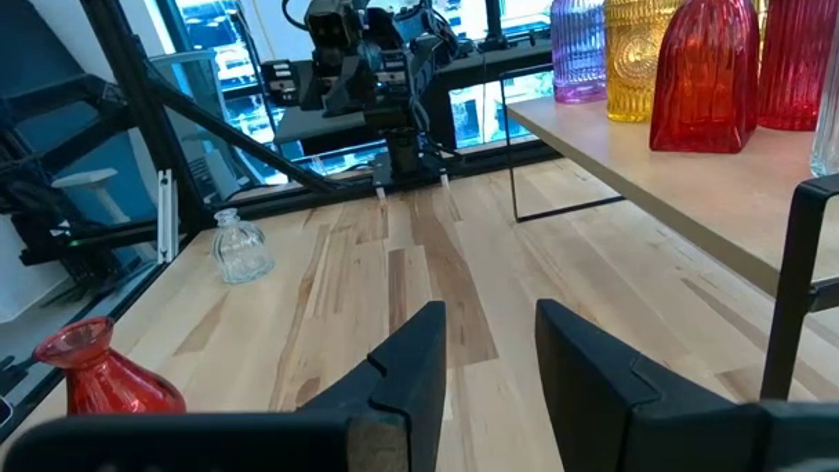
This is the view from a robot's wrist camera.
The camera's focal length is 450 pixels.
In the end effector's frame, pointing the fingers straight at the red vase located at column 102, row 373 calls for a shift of 23.8 centimetres left and 12.6 centimetres down.
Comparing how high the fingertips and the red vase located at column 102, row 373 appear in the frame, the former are higher.
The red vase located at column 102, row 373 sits 30.6 centimetres from the gripper's fingertips.
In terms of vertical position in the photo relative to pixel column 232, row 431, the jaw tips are further up.
